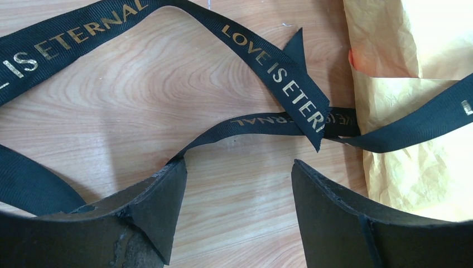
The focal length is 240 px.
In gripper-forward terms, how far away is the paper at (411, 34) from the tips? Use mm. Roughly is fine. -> roughly 36 millimeters
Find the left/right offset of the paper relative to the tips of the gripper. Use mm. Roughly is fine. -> right: 88 millimeters
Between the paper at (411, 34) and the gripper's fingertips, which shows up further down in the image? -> the gripper's fingertips
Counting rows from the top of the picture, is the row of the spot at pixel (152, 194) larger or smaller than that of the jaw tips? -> larger
